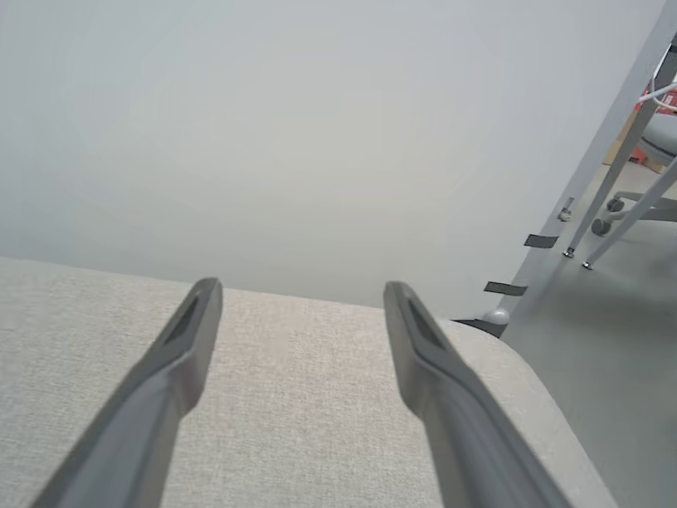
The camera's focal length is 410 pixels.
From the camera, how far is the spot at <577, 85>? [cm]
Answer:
51 centimeters
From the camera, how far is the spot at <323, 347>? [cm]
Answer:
37 centimeters
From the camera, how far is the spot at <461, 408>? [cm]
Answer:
7 centimeters
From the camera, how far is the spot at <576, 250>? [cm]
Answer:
171 centimeters
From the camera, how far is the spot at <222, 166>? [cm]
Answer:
54 centimeters
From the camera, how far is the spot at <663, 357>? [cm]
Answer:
121 centimeters
